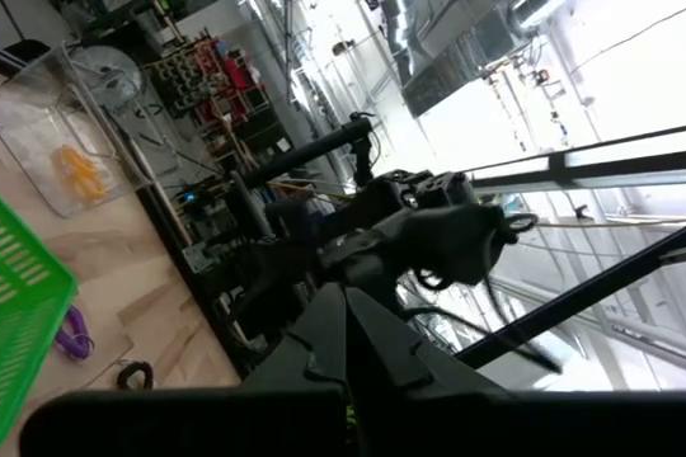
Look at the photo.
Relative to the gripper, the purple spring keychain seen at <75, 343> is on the left.
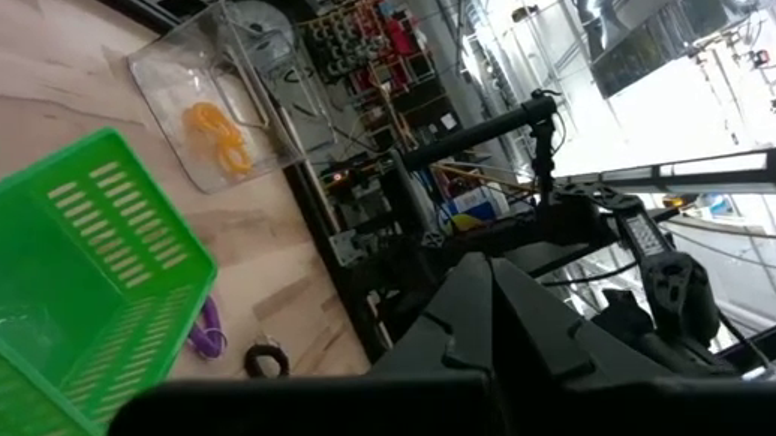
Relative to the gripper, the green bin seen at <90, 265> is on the left.
